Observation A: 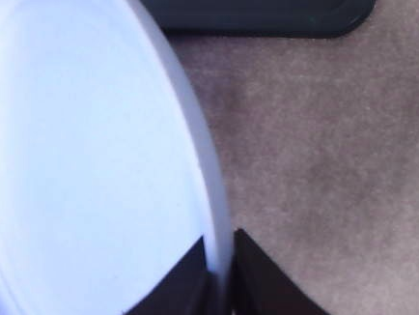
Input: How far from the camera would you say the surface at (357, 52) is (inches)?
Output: Measured from the camera, the surface at (357, 52) is 9.3 inches away.
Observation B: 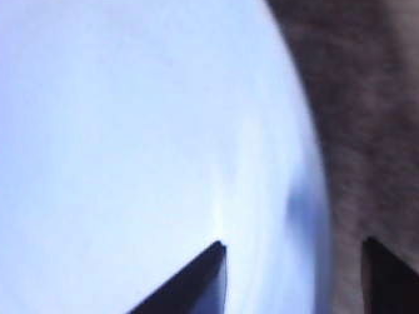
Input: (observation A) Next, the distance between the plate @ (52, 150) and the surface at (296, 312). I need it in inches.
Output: The distance from the plate @ (52, 150) to the surface at (296, 312) is 5.4 inches.
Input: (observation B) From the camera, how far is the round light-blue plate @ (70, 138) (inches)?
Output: The picture puts the round light-blue plate @ (70, 138) at a depth of 7.2 inches.
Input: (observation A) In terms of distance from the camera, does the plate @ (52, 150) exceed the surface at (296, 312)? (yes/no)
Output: Yes.
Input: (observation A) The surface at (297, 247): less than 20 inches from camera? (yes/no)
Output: Yes.
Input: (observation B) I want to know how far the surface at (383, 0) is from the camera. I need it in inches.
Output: The surface at (383, 0) sits 4.9 inches from the camera.
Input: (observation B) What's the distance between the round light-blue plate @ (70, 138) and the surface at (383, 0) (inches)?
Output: The Euclidean distance from the round light-blue plate @ (70, 138) to the surface at (383, 0) measures 4.1 inches.
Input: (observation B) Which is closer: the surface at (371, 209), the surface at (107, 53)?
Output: Of the surface at (371, 209) and the surface at (107, 53), the lower depth value goes to the surface at (371, 209).
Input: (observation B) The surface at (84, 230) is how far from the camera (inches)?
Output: The surface at (84, 230) sits 7.2 inches from the camera.
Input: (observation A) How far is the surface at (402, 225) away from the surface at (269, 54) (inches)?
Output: The Euclidean distance from the surface at (402, 225) to the surface at (269, 54) measures 4.7 inches.
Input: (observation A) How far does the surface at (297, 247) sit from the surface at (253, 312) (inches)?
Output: The distance separating the surface at (253, 312) and the surface at (297, 247) is roughly 6.3 inches.
